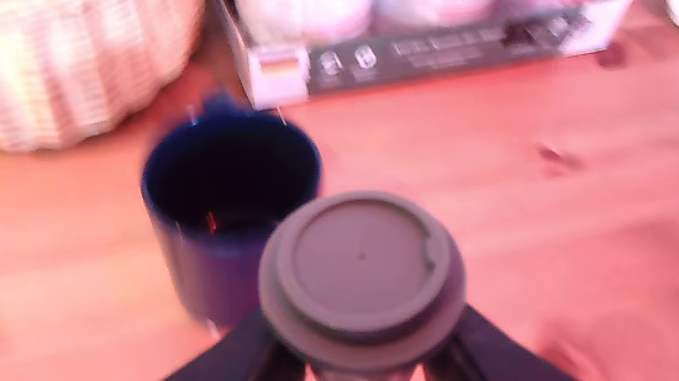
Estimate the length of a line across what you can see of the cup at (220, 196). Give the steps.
Real size: about 10.0 cm
Edge pixels: (174, 287), (264, 113)
Size in pixels = sqrt((264 - 174)^2 + (287 - 113)^2) = 196 px
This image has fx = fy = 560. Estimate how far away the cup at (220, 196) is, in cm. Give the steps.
Distance = focal length * real size / size in pixels = 560 * 10.0 / 196 = 28.6 cm
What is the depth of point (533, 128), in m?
0.418
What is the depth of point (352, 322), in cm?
8.4
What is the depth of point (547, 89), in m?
0.446
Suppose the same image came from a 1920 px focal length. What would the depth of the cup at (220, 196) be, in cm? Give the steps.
Distance = focal length * real size / size in pixels = 1920 * 10.0 / 196 = 98.0 cm
